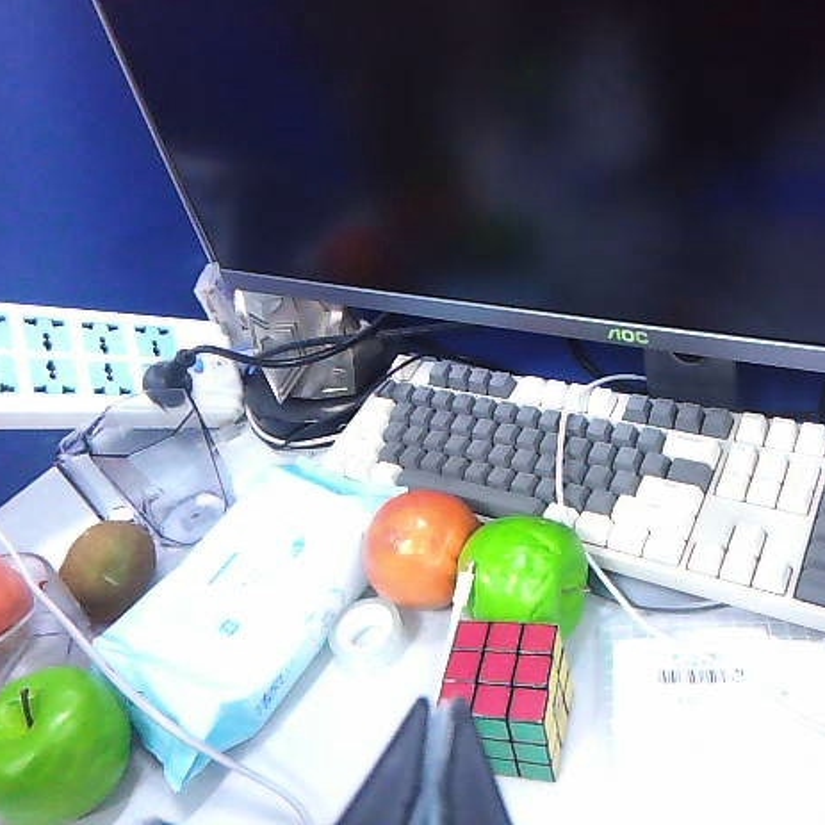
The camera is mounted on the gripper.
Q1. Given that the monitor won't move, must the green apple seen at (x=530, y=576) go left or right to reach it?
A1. right

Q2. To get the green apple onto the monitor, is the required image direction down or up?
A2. up

